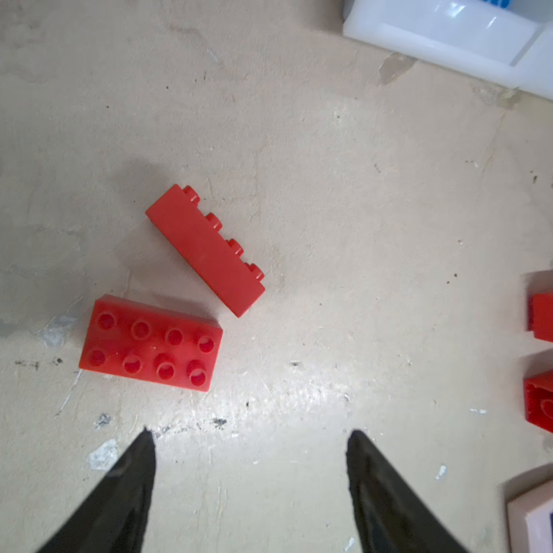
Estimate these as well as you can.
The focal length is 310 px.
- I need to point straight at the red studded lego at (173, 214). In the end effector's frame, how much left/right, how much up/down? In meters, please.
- It's 0.033 meters to the left and 0.045 meters up.
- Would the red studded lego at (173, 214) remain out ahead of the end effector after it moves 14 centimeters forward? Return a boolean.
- False
